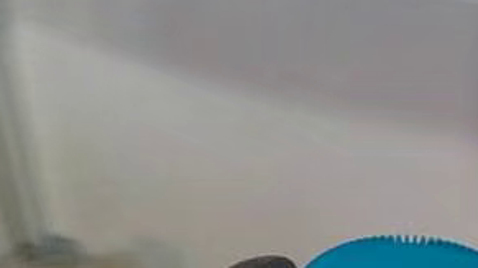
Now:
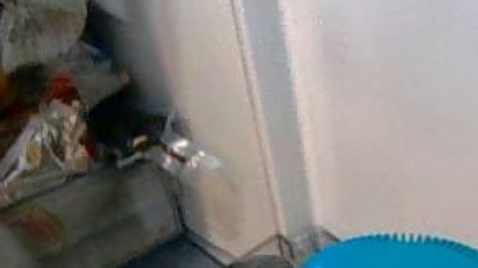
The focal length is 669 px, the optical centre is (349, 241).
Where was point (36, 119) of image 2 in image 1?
out of view
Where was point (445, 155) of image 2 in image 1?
[136, 172]
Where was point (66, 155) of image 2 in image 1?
out of view
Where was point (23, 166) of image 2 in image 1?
out of view
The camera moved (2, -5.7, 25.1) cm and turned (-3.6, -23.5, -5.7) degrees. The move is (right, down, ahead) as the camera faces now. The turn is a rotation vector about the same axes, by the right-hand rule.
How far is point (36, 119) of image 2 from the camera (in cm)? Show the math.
In image 1: out of view, so can't triangulate
Depth ≈ 51.4 cm
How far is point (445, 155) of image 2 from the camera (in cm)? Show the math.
In image 1: (136, 172)
Lens distortion: small
Corrected for the turn = (136, 172) rotated by (3.6, 23.5, 5.7) degrees = (426, 126)
Parallax in y = 126 - 155 = -29 px
Pixels from centre = 126 - 241 = -115 px
Depth = (focal length × move down - pixels from centre × move ahead) / parallax = (669 × (-5.7) - (-115) × 25.1) / (-29) = (-3813.3 - (-2886.5)) / (-29) = -926.8 / (-29) = 32.0 cm
